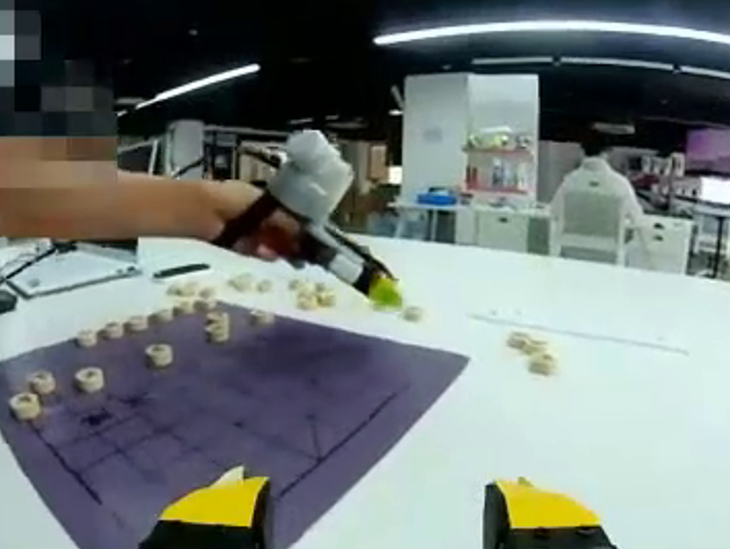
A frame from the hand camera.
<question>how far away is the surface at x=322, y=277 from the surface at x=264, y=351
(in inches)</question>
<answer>14.0 inches</answer>
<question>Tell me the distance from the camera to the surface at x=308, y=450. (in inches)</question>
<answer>10.5 inches</answer>
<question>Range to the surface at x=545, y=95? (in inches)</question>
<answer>195.1 inches</answer>
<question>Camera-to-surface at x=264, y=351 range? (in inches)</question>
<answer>16.9 inches</answer>
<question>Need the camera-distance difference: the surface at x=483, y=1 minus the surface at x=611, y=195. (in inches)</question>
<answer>25.4 inches</answer>
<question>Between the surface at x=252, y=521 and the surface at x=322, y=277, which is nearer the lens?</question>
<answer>the surface at x=252, y=521</answer>
